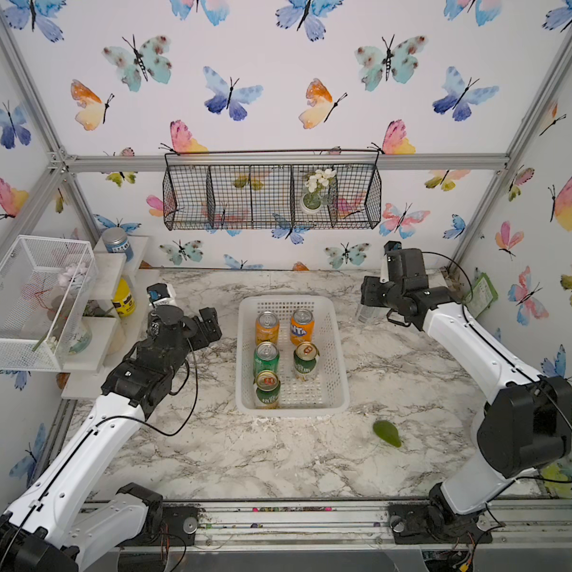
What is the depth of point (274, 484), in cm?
81.1
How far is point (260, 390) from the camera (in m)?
0.83
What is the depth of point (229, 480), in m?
0.82
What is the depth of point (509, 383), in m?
0.47
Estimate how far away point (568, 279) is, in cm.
78.8
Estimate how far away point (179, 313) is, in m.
0.59
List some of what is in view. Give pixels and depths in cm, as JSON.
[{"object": "green leaf", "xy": [384, 428], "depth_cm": 87.8}, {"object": "white flowers in vase", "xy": [311, 201], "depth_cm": 97.4}]
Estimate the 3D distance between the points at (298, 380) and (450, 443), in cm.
39.1
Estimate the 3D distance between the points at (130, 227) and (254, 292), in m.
0.44
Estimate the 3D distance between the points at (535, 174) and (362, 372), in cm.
66.3
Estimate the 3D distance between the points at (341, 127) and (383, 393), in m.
0.69
